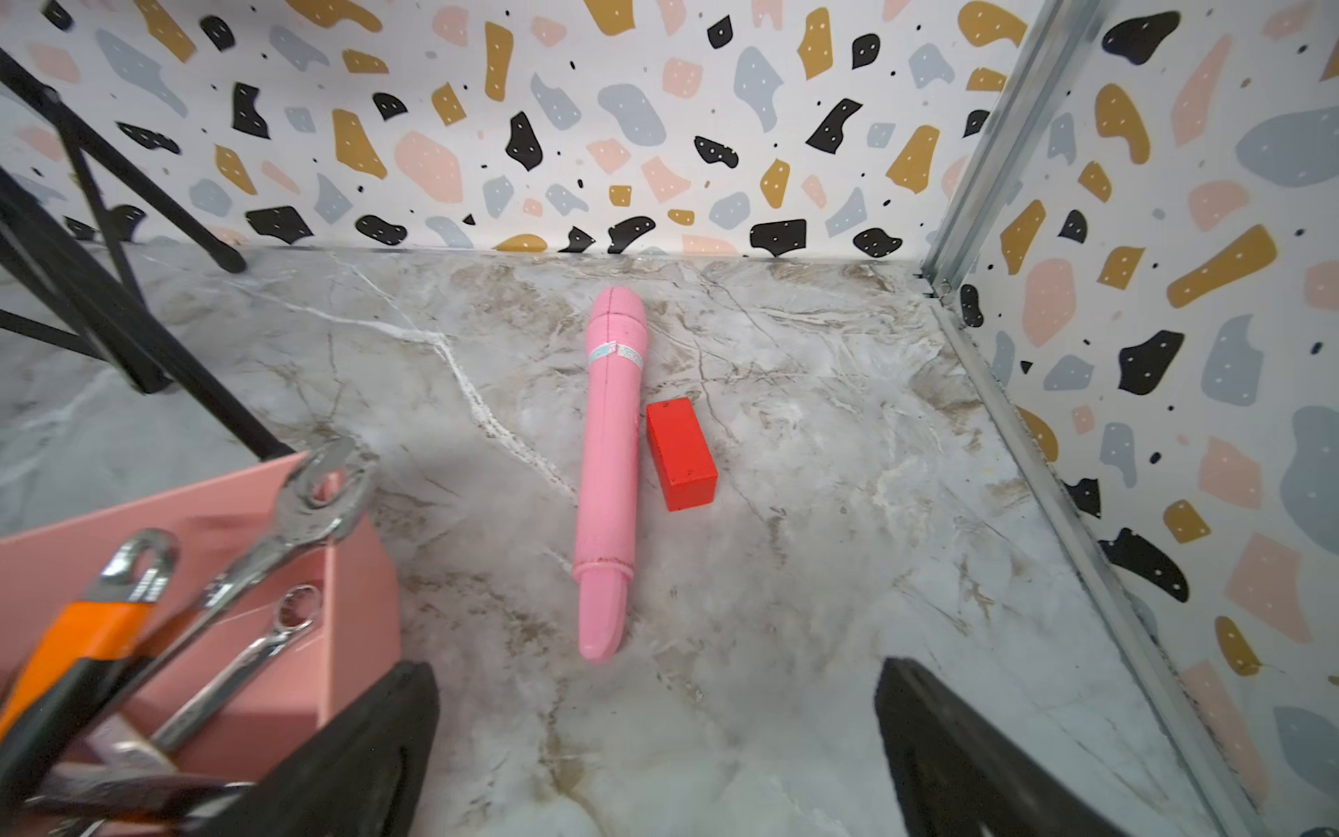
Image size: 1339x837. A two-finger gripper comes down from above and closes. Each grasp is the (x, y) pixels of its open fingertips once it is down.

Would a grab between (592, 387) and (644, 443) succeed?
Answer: No

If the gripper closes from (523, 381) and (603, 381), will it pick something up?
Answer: No

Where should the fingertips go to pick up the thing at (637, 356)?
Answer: [[573, 425], [658, 402]]

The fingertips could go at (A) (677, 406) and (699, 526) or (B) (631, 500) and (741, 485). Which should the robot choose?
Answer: A

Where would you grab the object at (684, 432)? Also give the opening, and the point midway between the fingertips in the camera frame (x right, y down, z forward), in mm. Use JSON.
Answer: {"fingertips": [[646, 504], [729, 488]], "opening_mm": 50, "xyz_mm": [17, 43, 276]}

